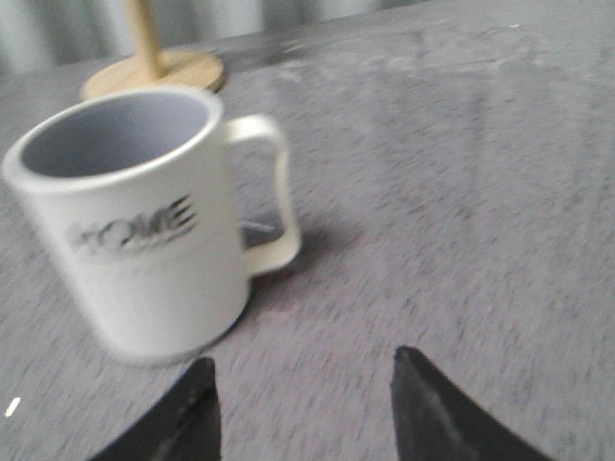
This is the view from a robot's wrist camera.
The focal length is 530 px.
Measured from the fingertips in the gripper frame, the cup at (142,228) lies 6 cm to the left, 1 cm up and 9 cm forward.
